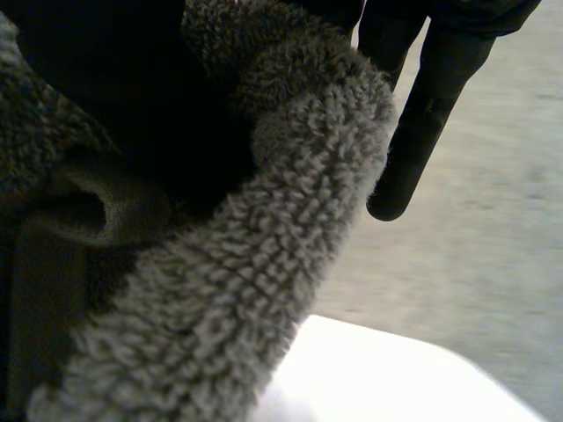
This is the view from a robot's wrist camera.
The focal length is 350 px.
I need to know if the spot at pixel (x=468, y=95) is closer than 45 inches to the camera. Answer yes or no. Yes
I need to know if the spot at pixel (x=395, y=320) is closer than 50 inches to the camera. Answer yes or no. Yes
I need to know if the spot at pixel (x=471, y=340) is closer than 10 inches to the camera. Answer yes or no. No
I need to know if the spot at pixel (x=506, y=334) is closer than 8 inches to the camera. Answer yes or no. No
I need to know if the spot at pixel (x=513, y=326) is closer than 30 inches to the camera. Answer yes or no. Yes
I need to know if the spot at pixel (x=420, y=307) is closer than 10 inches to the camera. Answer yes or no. No
